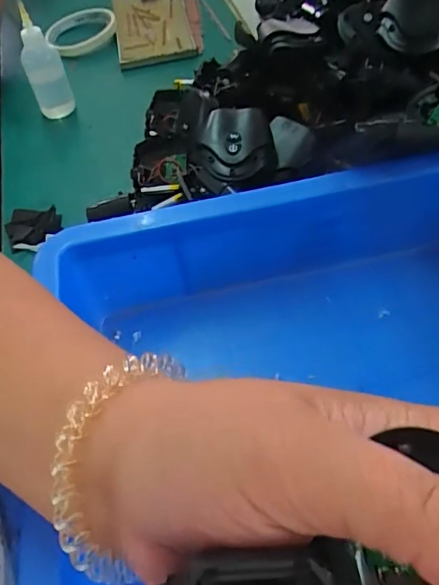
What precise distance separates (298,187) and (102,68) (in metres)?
0.393

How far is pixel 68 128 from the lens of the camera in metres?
0.506

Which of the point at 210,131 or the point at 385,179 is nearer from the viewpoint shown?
the point at 385,179

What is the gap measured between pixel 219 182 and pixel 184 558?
0.264 metres

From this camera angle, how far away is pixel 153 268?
1.065 ft

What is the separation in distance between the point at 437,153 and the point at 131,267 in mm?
209

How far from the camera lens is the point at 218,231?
310 millimetres

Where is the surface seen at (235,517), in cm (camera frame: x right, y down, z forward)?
(0.3, 4.8, 10.7)

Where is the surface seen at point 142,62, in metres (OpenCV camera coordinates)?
(-0.093, -0.274, 0.571)

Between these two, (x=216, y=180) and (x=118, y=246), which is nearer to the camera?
(x=118, y=246)

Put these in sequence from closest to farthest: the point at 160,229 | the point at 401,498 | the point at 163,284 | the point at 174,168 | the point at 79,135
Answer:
the point at 401,498 → the point at 160,229 → the point at 163,284 → the point at 174,168 → the point at 79,135

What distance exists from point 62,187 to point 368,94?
26.7cm

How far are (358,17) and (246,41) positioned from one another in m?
0.093

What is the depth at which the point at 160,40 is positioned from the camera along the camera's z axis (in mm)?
573

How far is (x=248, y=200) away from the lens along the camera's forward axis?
0.303m

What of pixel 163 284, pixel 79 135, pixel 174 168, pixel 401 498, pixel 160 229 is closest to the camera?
pixel 401 498

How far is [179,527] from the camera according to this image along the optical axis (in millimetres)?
113

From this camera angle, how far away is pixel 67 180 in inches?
17.25

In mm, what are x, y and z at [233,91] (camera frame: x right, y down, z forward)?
(12, -170, 408)

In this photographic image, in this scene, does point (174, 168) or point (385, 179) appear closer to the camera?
point (385, 179)

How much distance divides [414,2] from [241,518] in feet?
1.265

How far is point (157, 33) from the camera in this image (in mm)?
586

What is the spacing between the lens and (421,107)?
332mm
